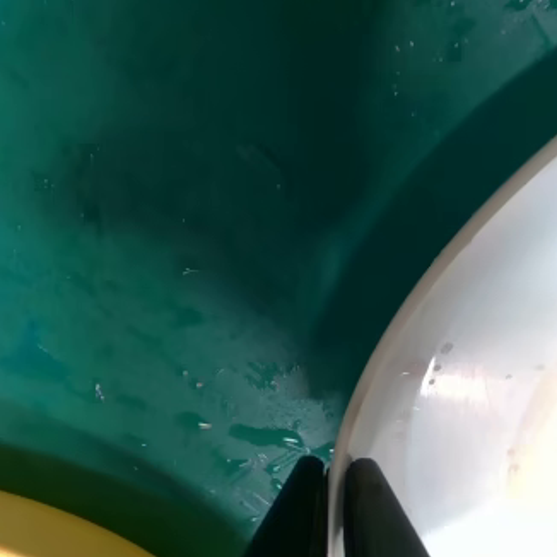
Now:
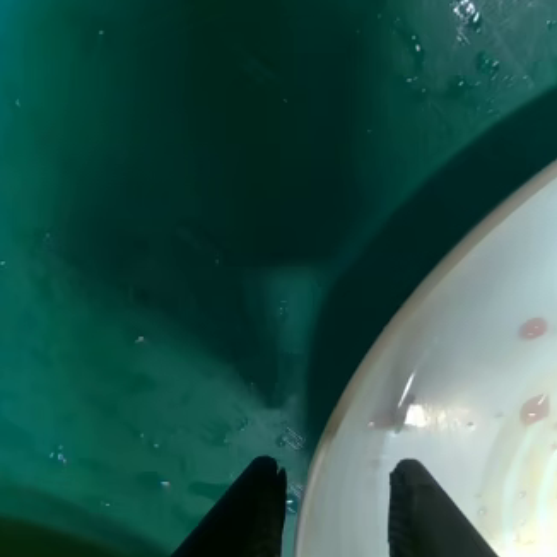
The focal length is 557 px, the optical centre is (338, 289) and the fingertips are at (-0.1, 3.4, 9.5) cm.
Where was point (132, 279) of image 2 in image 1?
[184, 203]
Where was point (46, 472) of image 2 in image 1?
[83, 408]
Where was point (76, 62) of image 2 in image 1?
out of view
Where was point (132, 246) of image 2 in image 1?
[187, 167]
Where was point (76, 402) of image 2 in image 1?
[118, 334]
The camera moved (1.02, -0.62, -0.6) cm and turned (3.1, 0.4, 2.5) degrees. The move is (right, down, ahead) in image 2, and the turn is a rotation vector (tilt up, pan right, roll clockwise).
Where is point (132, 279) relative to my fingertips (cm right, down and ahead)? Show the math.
Match in image 1: (184, 203)
Lens distortion: small
Without the rotation = (184, 203) rotated by (-3.1, -0.4, -2.5) degrees = (178, 240)
Disparity in x = 178 - 132 = 46 px
Pixels from centre = 178 - 338 = -160 px
Depth = (focal length * move right - pixels from centre * move ahead) / disparity = (557 * 1.02 - (-160) * (-0.6)) / 46 = (568.14 - 96) / 46 = 472.14 / 46 = 10.3 cm
Right of the camera = (x - centre x) * depth / focal length = (132 - 338) * 10.3 / 557 = -3.8 cm
Down from the camera = (y - centre y) * depth / focal length = (279 - 289) * 10.3 / 557 = -0.2 cm
From the fingertips = (right, down, depth) - fingertips = (-3.8, -0.2, 10.3) - (-0.1, 3.4, 9.5) = (-3.7, -3.6, 0.8) cm
Would the fingertips close on that exact spot? no
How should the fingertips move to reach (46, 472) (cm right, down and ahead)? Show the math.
Match in image 1: (83, 408)
Lens distortion: small
Without the rotation = (83, 408) rotated by (-3.1, -0.4, -2.5) degrees = (81, 452)
Disparity in x = 81 - 46 = 35 px
Pixels from centre = 81 - 338 = -257 px
Depth = (focal length * move right - pixels from centre * move ahead) / disparity = (557 * 1.02 - (-257) * (-0.6)) / 35 = (568.14 - 154.2) / 35 = 413.94 / 35 = 11.8 cm
Right of the camera = (x - centre x) * depth / focal length = (46 - 338) * 11.8 / 557 = -6.2 cm
Down from the camera = (y - centre y) * depth / focal length = (472 - 289) * 11.8 / 557 = 3.9 cm
From the fingertips = (right, down, depth) - fingertips = (-6.2, 3.9, 11.8) - (-0.1, 3.4, 9.5) = (-6.1, 0.5, 2.3) cm
Would the fingertips close on that exact spot? no
